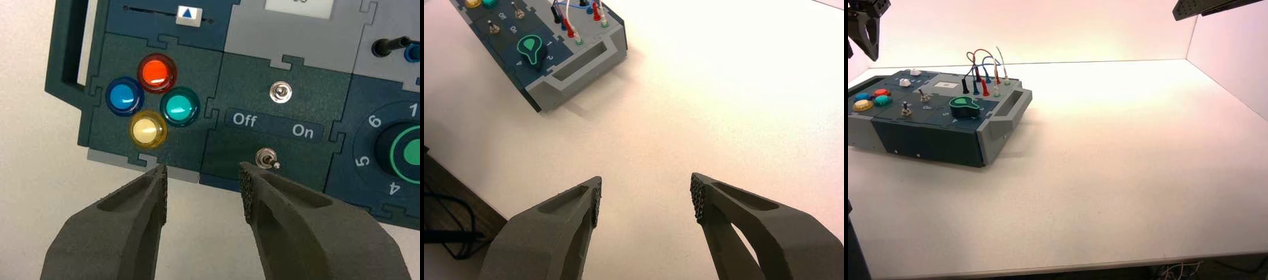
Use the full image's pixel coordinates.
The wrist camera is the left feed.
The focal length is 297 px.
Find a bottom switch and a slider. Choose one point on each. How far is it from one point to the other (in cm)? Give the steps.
Bottom switch: pixel (268, 158), depth ≈ 24.0 cm
Slider: pixel (188, 15), depth ≈ 24.0 cm
Gap across the image ≈ 13.3 cm
Depth gap = 24.0 - 24.0 = 0.0 cm
Total distance = √(gap across the image² + depth gap²) = √(13.3² + 0.0²) = 13.3 cm
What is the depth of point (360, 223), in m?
0.08
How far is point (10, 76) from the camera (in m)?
0.36
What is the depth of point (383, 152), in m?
0.22
